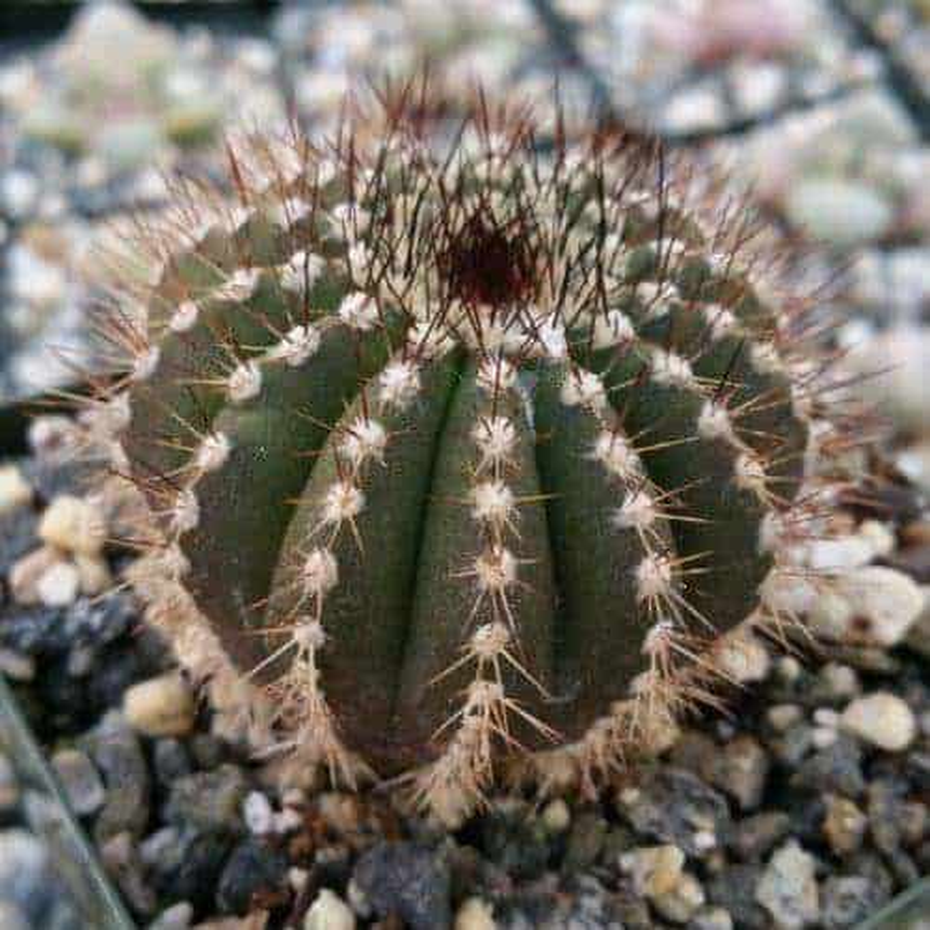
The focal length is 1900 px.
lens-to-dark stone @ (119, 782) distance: 0.167 metres
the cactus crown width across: 0.055 metres
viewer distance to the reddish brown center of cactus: 0.143 metres
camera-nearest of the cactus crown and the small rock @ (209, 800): The cactus crown
